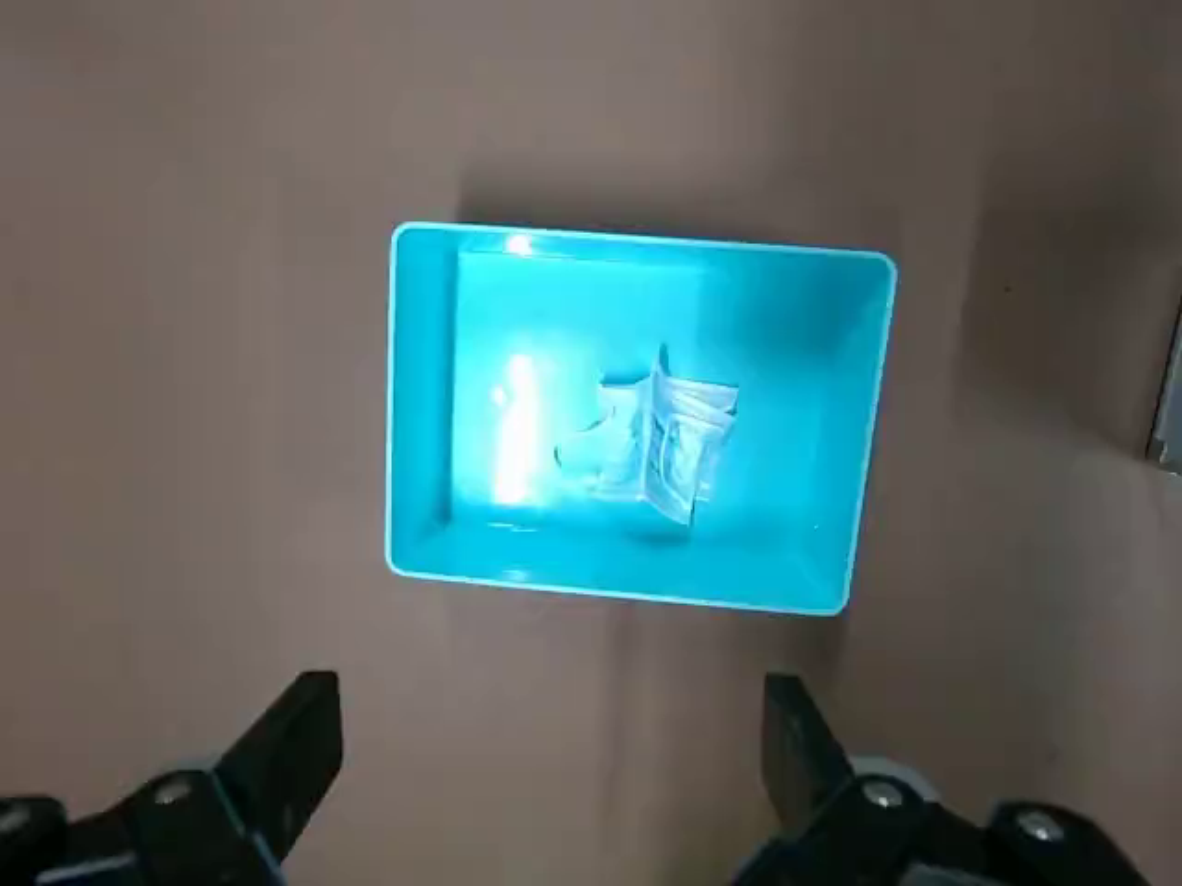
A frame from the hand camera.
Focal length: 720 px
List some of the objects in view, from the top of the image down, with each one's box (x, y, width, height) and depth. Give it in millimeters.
- blue plastic tray: [386, 223, 510, 392], 573 mm
- crumpled face mask: [554, 360, 183, 164], 571 mm

